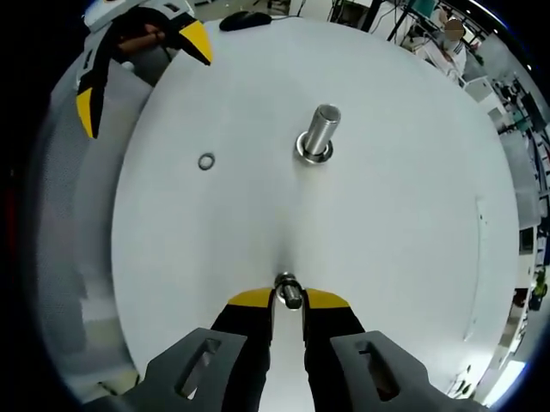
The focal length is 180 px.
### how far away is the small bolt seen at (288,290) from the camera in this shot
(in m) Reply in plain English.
Judging by eye, the small bolt seen at (288,290) is 0.125 m from the camera.

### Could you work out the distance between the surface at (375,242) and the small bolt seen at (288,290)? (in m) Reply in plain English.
Going straight from the surface at (375,242) to the small bolt seen at (288,290) covers 0.099 m.

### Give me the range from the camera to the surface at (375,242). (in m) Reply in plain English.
The surface at (375,242) sits 0.163 m from the camera.

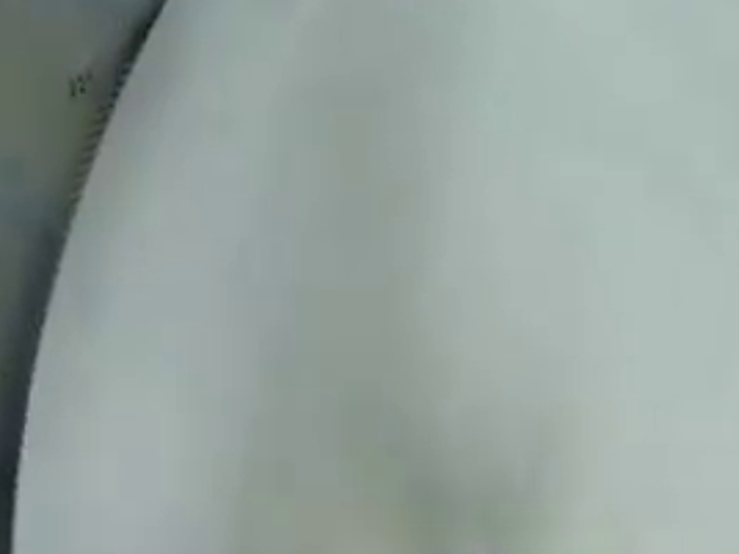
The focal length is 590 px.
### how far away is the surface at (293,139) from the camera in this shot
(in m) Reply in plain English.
Judging by eye, the surface at (293,139) is 0.166 m from the camera.

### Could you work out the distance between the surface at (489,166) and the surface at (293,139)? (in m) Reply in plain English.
Going straight from the surface at (489,166) to the surface at (293,139) covers 0.056 m.

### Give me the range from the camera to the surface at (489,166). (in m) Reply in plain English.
The surface at (489,166) sits 0.155 m from the camera.

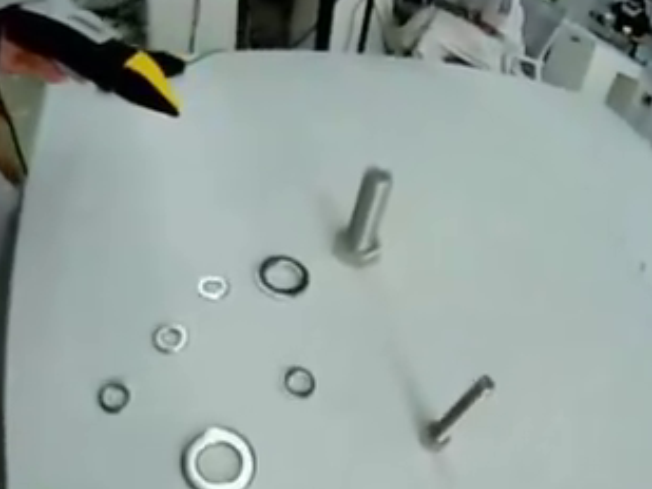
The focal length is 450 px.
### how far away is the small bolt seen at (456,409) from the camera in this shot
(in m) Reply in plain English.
Judging by eye, the small bolt seen at (456,409) is 0.198 m from the camera.

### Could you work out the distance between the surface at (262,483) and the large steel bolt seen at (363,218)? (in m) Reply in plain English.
Going straight from the surface at (262,483) to the large steel bolt seen at (363,218) covers 0.168 m.

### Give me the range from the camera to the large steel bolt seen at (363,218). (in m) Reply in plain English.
The large steel bolt seen at (363,218) sits 0.282 m from the camera.

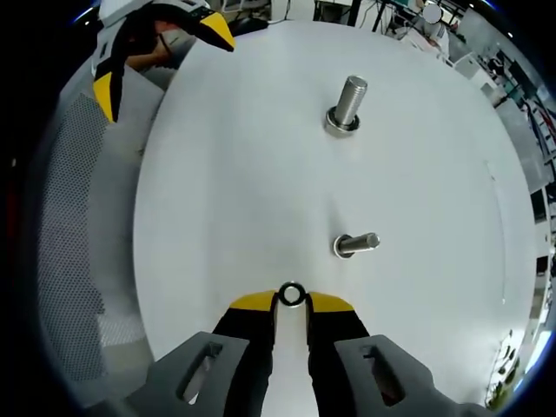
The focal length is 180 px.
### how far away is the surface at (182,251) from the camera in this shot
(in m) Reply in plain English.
Judging by eye, the surface at (182,251) is 0.143 m from the camera.

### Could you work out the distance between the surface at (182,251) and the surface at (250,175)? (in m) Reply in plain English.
Going straight from the surface at (182,251) to the surface at (250,175) covers 0.092 m.

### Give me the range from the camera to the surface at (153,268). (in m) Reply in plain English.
The surface at (153,268) sits 0.138 m from the camera.

